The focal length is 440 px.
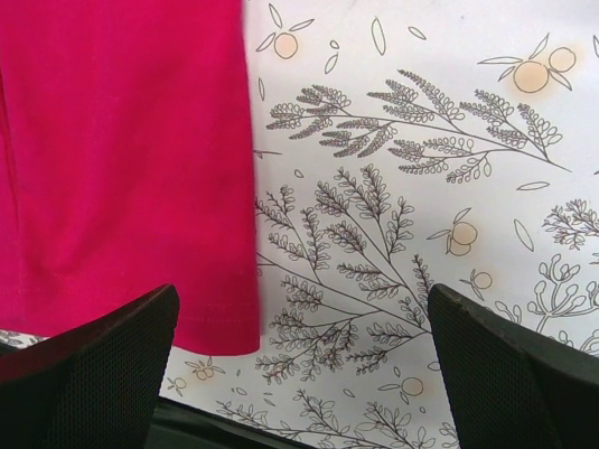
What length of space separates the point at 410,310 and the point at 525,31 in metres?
0.110

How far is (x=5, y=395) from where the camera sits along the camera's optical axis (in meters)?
0.065

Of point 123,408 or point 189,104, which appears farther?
point 189,104

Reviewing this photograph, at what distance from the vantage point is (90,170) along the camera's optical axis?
188mm

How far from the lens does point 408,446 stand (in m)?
0.191

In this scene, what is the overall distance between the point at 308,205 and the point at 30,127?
123 millimetres

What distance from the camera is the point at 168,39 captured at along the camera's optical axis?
0.174m

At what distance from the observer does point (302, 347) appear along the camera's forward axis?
7.55 inches

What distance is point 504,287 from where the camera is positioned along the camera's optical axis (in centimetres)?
16.9

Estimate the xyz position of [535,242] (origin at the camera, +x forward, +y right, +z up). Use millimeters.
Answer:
(164, 89, -7)

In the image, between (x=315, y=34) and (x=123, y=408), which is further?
(x=315, y=34)

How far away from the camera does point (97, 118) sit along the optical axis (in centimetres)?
18.3

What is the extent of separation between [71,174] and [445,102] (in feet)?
0.511

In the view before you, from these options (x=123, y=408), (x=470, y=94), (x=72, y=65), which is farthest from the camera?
(x=72, y=65)

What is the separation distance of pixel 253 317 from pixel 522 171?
0.119 m

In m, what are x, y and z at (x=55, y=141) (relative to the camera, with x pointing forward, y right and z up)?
(0.188, -0.104, 0.035)

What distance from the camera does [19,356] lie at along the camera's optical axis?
0.087 meters

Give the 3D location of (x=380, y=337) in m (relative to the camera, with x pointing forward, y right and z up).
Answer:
(0.184, 0.034, -0.048)

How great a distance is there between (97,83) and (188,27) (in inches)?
1.76

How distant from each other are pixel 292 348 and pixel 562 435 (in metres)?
0.133

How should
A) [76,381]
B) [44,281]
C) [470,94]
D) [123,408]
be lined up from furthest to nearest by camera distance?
[44,281]
[470,94]
[123,408]
[76,381]

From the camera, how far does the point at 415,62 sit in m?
0.161

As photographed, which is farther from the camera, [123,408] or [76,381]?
[123,408]
